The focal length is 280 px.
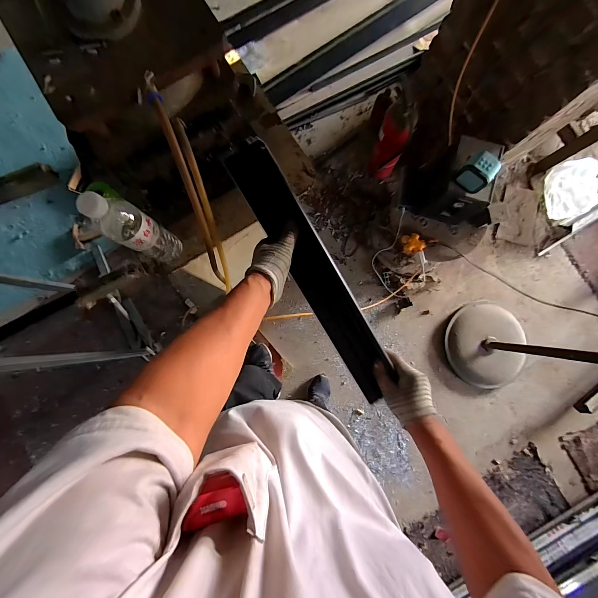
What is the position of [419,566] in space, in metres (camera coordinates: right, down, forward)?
(0.097, 0.215, 0.223)

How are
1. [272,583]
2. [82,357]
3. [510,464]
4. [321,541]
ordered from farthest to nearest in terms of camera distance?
[510,464], [82,357], [321,541], [272,583]

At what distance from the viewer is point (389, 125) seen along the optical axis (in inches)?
44.52

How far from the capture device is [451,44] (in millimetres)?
960

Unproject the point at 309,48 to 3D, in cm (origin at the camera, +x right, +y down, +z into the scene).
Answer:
(5.8, -142.7, 157.6)

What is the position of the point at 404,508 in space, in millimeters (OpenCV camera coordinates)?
(503, 998, 1321)

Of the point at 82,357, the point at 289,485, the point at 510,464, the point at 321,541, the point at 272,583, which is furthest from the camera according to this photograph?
the point at 510,464

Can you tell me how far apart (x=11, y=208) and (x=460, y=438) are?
252.6 cm

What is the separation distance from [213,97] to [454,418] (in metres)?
1.707

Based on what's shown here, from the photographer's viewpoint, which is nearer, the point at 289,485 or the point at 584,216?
the point at 289,485

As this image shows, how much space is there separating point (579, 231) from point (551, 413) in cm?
92.8

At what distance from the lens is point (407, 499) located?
51.68 inches

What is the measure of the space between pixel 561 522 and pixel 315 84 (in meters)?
2.455

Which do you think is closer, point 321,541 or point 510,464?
point 321,541

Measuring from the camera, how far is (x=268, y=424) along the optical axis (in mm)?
360

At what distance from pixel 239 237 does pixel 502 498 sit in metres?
1.711

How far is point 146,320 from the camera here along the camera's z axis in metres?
1.443

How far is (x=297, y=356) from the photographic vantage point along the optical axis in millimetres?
1358

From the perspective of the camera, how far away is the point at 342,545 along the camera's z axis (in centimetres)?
22.5

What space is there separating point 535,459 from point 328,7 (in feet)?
8.386

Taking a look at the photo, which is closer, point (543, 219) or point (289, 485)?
point (289, 485)

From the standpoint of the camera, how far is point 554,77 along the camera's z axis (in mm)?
756

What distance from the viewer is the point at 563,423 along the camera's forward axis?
1395 millimetres
